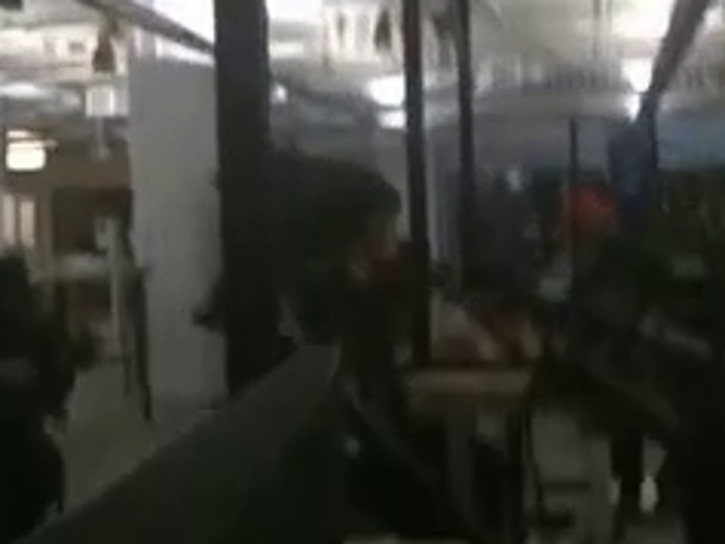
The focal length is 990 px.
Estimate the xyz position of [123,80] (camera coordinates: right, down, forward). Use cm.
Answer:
(-104.3, -84.8, 445.9)

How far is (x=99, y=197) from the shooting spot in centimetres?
450.5

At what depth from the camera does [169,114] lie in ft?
13.308

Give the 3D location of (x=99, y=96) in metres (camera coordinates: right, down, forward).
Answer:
(-1.166, -0.790, 4.525)

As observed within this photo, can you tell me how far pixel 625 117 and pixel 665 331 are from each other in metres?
3.836

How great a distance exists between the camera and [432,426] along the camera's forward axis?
1865 mm

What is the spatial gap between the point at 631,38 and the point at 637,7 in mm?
134

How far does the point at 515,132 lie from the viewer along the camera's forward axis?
4.302m

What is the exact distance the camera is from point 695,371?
598mm

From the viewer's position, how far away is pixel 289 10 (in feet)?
13.524

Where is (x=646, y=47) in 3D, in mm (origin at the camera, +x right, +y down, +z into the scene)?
(1241, -977, 4229)

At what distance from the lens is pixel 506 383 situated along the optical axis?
6.226ft

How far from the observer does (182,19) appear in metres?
4.202

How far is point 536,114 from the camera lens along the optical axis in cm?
429.4
